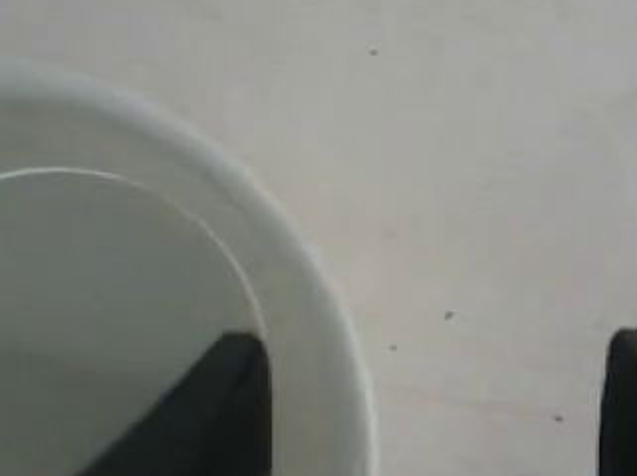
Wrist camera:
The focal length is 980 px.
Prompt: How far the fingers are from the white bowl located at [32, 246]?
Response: About 4.4 in from the white bowl.

